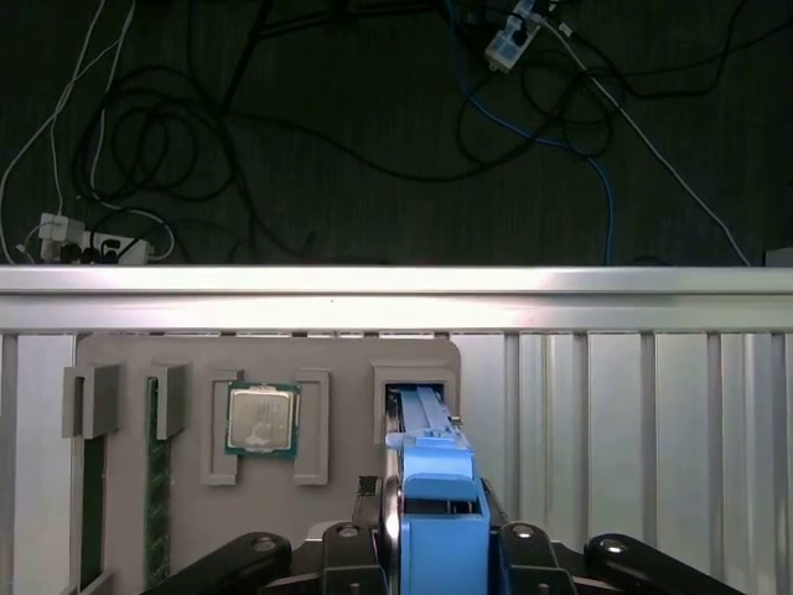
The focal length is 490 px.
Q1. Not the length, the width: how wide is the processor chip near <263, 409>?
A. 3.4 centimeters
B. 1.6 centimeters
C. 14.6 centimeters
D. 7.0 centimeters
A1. A

